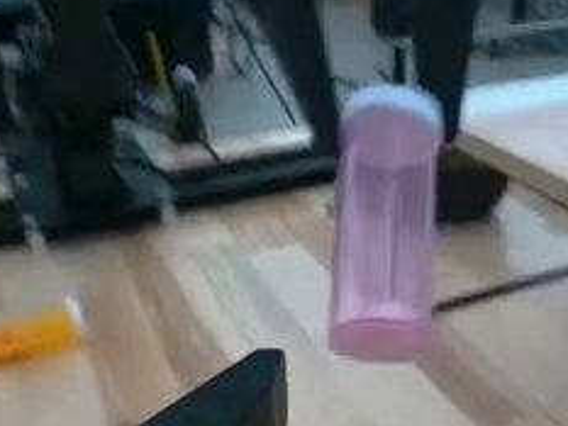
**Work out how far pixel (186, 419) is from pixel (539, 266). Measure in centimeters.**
52.9 cm.

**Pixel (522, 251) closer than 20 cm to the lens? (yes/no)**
No.

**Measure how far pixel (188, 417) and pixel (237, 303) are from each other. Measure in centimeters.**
47.8 cm.

